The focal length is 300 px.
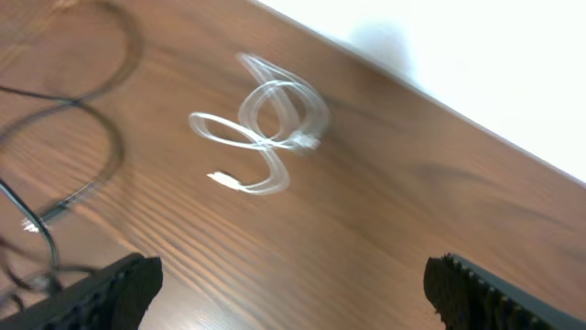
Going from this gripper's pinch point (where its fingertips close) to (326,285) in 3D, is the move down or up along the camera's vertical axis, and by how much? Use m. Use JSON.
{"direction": "down", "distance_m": 0.102}

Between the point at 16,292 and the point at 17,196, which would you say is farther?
the point at 17,196

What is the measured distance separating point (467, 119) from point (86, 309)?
45.0 centimetres

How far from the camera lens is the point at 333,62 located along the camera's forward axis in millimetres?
412

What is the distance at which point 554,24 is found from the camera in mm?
247

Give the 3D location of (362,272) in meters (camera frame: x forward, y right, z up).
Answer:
(0.345, 0.078, -0.124)

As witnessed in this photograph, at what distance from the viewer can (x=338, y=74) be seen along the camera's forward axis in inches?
16.07

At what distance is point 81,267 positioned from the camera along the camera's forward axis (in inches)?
12.49

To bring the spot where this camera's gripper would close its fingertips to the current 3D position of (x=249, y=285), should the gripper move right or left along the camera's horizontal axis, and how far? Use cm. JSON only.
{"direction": "left", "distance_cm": 5.0}

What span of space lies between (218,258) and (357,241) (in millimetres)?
162

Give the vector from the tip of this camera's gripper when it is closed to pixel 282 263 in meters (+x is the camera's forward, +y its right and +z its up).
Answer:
(0.244, -0.014, -0.078)

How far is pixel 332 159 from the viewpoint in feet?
1.235

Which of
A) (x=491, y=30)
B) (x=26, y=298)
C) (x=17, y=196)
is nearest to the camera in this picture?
(x=491, y=30)

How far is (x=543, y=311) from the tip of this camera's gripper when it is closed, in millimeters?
63

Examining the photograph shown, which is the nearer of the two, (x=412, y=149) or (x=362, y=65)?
(x=412, y=149)

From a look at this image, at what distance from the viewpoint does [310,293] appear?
333 millimetres

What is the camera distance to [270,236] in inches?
13.60

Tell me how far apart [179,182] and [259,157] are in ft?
0.327

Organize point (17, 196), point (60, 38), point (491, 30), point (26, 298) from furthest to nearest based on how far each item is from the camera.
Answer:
point (60, 38)
point (17, 196)
point (26, 298)
point (491, 30)

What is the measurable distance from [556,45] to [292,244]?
0.316 metres

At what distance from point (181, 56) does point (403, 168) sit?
32.6cm

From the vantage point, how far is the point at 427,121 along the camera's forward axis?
403mm

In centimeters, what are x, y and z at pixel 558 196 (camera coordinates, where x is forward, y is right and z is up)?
(39.3, 35.1, -4.1)

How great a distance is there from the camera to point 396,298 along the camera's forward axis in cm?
34.1

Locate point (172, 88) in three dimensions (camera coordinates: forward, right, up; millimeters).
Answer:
(381, -157, 99)

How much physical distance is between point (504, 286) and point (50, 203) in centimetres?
41.6
